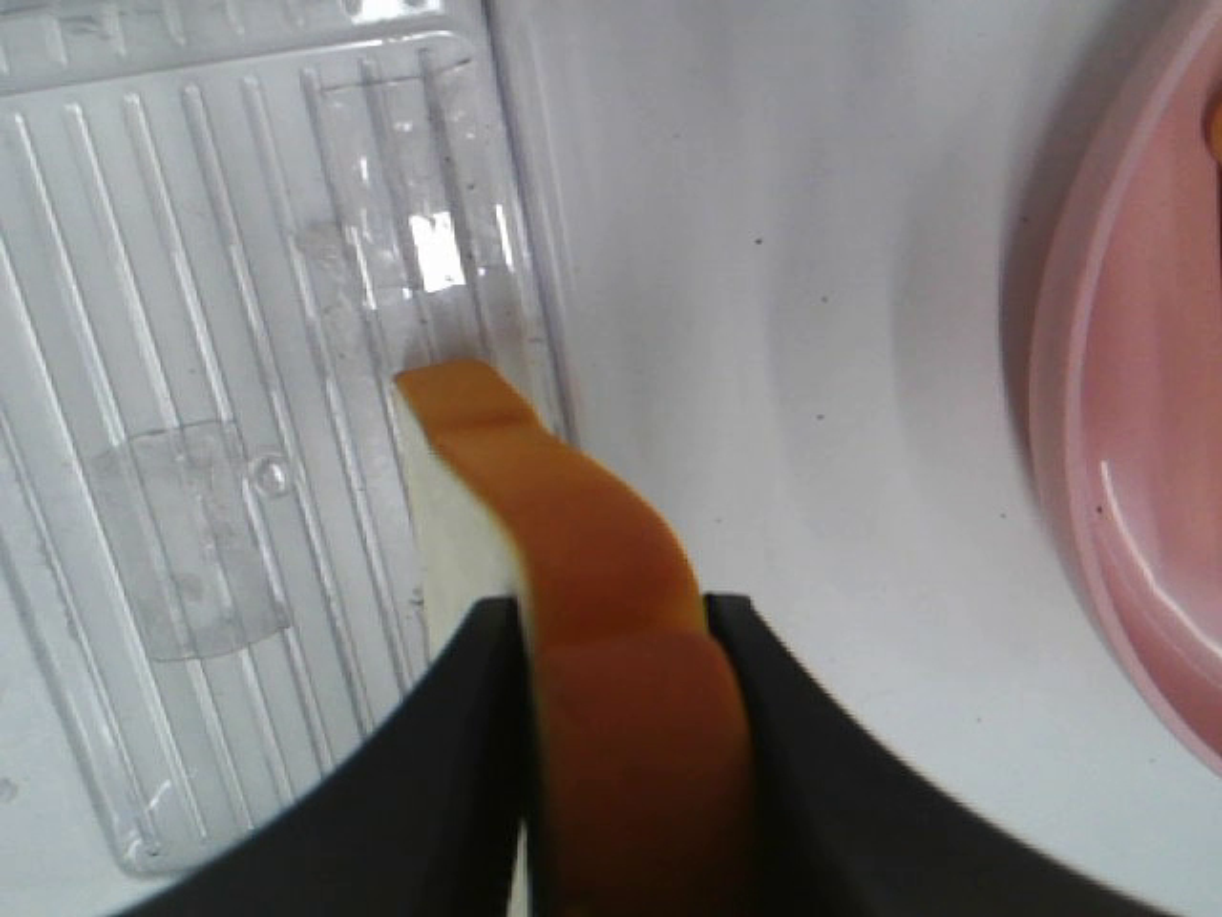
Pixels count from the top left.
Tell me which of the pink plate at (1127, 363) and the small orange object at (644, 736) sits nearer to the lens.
The small orange object, by the look of it.
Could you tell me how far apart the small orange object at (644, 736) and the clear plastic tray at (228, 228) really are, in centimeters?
approx 14.1 cm
